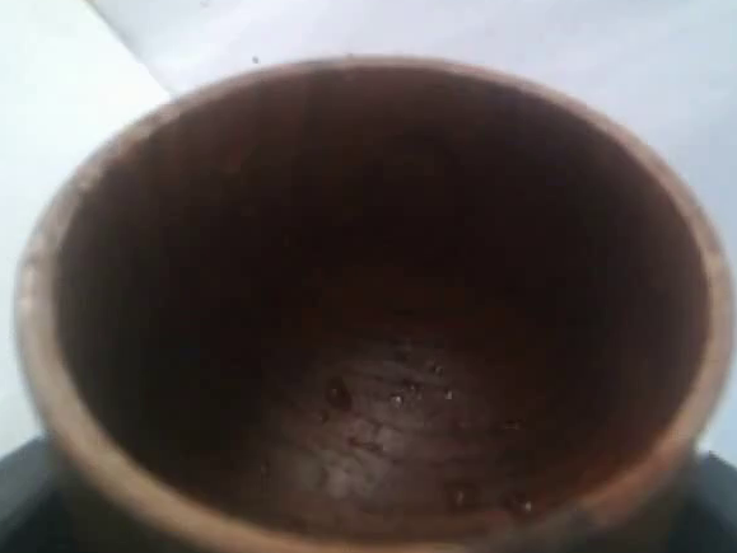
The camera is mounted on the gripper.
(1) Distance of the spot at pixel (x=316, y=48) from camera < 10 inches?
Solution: No.
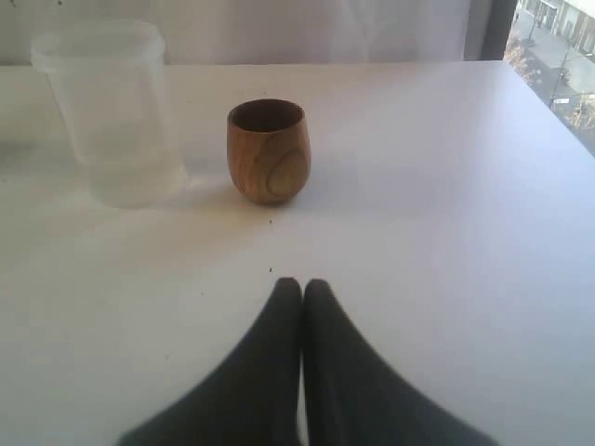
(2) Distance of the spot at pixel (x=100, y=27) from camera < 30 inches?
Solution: Yes.
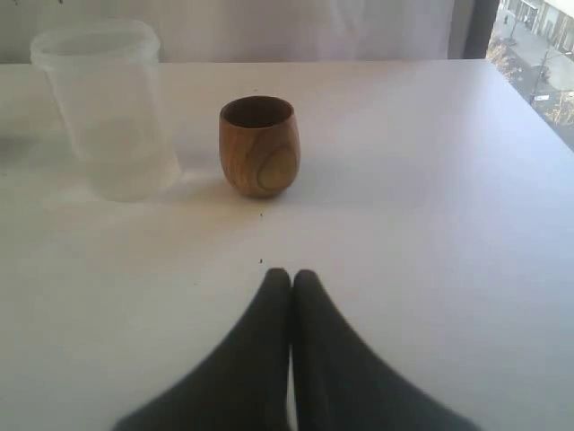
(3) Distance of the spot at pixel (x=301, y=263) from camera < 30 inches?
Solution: Yes.
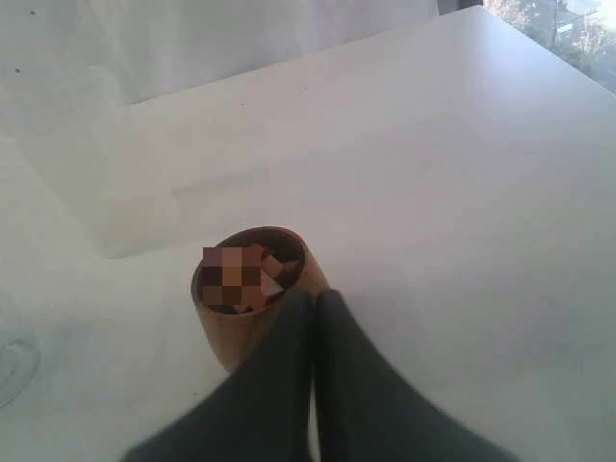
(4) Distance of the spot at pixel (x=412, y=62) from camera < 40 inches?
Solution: Yes.
